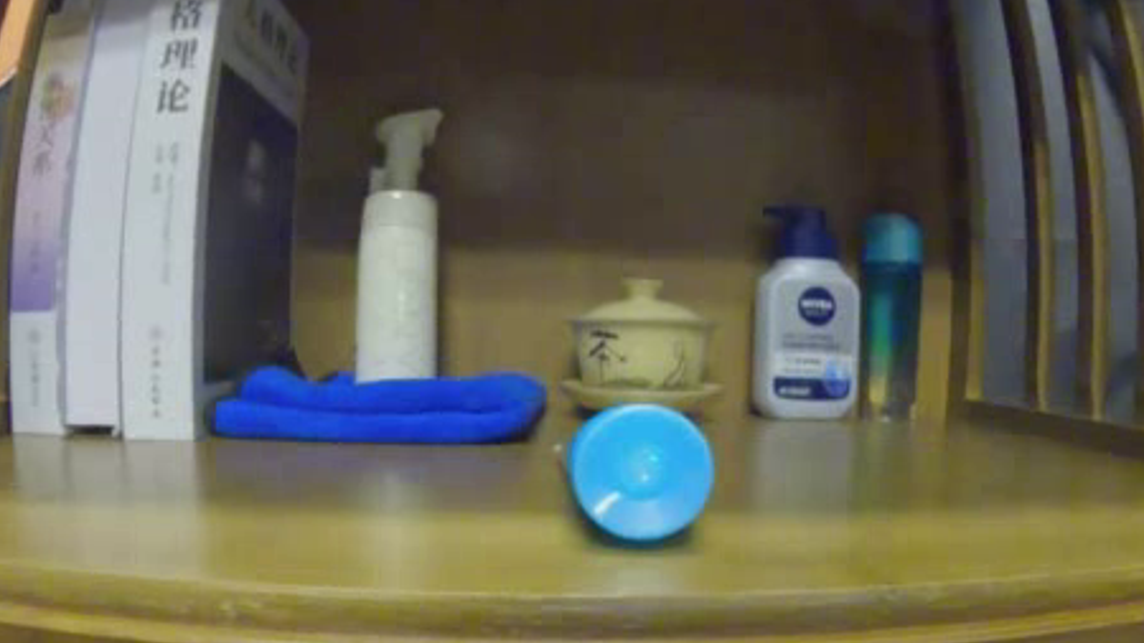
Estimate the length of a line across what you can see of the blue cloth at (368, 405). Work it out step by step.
True size: about 14.6 cm
Endpoints: (222, 401), (540, 411)
Apparent size = sqrt((540 - 222)^2 + (411 - 401)^2) = 318 px
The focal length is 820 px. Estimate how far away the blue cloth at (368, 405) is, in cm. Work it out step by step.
Depth = focal length * true size / apparent size = 820 * 14.6 / 318 = 37.6 cm
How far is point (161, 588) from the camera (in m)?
0.146
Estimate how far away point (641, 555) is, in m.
0.181
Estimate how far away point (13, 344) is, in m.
0.328
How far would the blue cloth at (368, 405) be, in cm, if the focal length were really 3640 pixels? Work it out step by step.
Depth = focal length * true size / apparent size = 3640 * 14.6 / 318 = 167.1 cm
